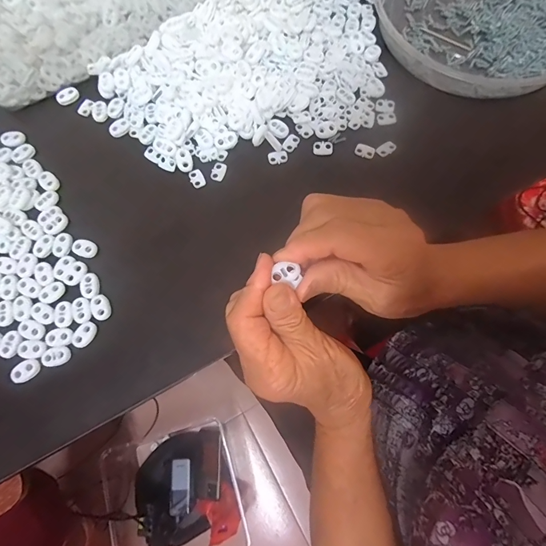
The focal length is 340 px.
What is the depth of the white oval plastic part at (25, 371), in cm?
28.0
